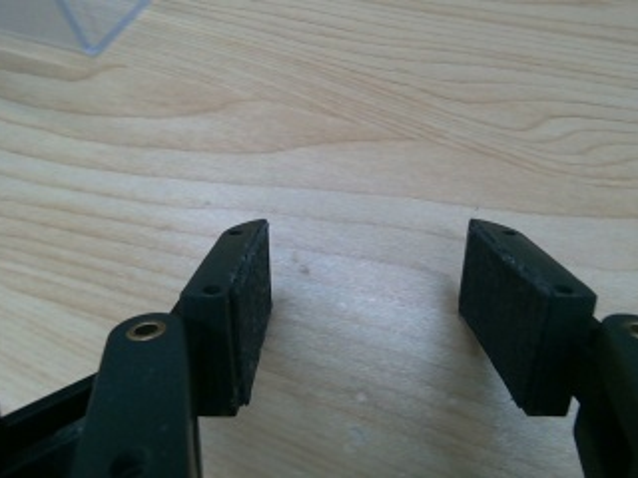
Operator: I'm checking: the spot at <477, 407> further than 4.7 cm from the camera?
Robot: yes
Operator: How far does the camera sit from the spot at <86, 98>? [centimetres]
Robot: It's roughly 15.2 cm from the lens.
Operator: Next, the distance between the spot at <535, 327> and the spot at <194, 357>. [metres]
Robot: Best guess: 0.055 m.
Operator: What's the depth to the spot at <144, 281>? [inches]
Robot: Close to 4.6 in.
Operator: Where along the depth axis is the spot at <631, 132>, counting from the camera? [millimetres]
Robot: About 133 mm.
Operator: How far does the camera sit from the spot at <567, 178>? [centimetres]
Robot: Maybe 12.6 cm.
